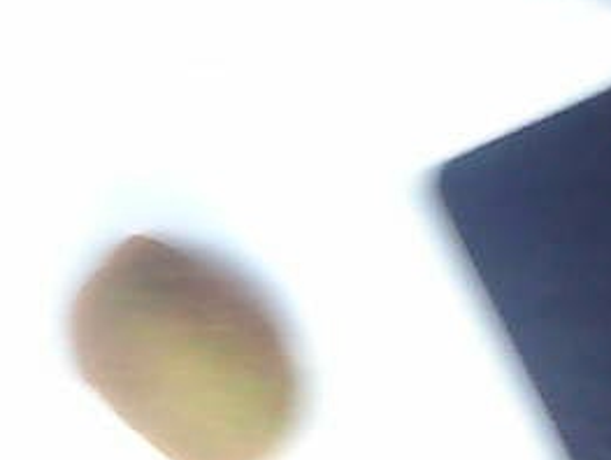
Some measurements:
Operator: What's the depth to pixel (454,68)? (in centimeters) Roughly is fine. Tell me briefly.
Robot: I'd estimate 31 cm.
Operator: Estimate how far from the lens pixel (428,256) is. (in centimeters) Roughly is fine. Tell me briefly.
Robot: Roughly 31 cm from the viewpoint.
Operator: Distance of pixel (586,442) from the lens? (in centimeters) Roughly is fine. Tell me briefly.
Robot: Somewhere near 31 cm.
